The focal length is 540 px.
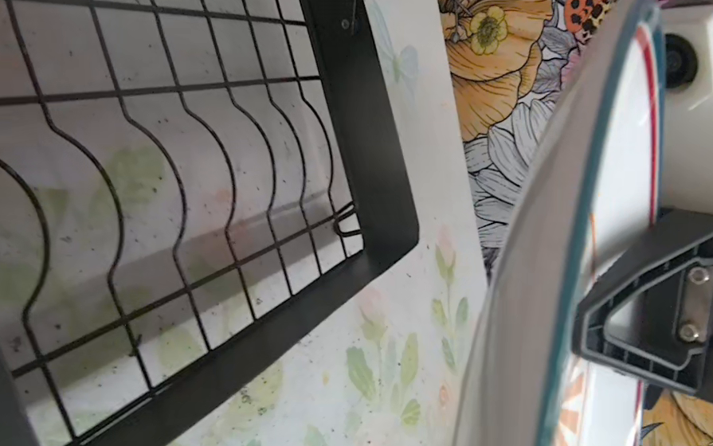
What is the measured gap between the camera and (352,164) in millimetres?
410

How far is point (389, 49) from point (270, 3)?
0.667 feet

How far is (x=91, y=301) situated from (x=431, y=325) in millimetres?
355

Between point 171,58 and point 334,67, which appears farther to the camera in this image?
point 334,67

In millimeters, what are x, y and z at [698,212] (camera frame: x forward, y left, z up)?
(206, -142, 4)

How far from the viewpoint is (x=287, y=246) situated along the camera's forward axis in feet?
1.214

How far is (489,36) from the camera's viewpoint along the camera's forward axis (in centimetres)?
77.0

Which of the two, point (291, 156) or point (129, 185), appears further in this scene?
point (291, 156)

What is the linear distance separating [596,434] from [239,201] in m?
0.239

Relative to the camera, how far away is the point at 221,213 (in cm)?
32.7

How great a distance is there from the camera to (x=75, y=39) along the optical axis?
26.8cm

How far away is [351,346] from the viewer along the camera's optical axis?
42.6 centimetres

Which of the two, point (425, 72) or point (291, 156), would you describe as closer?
point (291, 156)

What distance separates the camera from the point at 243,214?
1.121 ft

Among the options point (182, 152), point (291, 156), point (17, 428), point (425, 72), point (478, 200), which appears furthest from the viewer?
point (478, 200)

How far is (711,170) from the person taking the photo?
0.196 m

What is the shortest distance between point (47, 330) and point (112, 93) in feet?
0.350

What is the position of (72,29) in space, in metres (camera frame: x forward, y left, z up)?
(0.268, 0.126, 0.082)

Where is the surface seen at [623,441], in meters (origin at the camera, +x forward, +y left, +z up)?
(0.206, -0.111, -0.085)

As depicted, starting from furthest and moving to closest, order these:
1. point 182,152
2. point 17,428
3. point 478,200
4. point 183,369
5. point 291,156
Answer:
1. point 478,200
2. point 291,156
3. point 182,152
4. point 183,369
5. point 17,428

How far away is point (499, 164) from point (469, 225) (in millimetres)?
141

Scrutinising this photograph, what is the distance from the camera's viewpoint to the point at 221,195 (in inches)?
12.97

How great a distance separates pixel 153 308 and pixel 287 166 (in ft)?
0.508
